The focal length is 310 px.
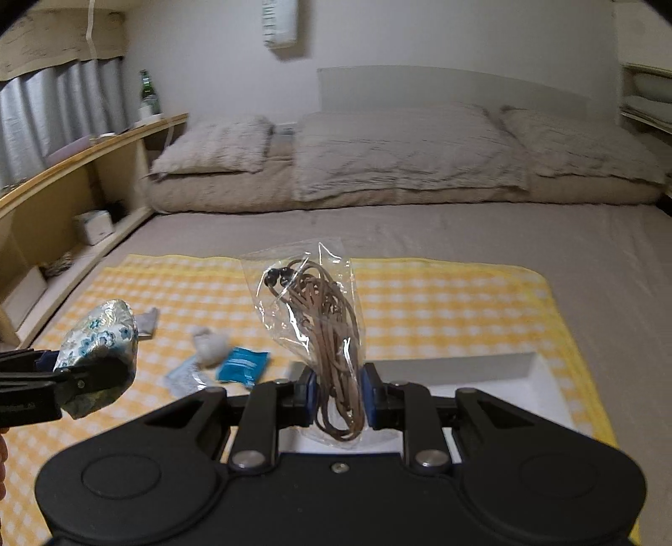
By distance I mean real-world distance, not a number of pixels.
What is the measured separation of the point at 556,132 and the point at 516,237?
556 millimetres

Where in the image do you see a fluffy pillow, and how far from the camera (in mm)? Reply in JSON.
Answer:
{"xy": [219, 147], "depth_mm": 846}

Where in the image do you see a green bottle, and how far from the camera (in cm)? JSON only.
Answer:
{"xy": [147, 95], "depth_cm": 91.2}

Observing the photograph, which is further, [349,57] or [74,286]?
[349,57]

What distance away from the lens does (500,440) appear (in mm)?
58

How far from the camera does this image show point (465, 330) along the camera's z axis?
1.495 ft

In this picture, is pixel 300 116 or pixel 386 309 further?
pixel 300 116

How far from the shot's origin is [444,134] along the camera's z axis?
0.854 meters

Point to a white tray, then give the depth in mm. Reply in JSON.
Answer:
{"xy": [496, 378], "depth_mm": 363}

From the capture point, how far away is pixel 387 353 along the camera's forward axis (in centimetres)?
43.2

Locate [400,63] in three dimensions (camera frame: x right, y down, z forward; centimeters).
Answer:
(21.0, -85.4, 92.6)

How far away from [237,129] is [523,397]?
40.81 inches

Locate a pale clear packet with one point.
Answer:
(183, 378)

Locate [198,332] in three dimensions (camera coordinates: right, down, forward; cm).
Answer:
(-22.5, 6.4, 44.6)

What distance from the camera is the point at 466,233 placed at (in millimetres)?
693

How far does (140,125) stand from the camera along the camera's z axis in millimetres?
824

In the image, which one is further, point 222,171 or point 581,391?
point 222,171

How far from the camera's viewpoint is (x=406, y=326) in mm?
473

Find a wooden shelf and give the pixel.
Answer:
[84,168]

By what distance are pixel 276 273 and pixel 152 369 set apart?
397 millimetres

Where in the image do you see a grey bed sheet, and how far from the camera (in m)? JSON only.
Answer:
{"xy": [462, 227], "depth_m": 0.719}

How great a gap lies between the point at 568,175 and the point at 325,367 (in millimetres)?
1065

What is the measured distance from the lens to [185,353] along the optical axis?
0.454 meters
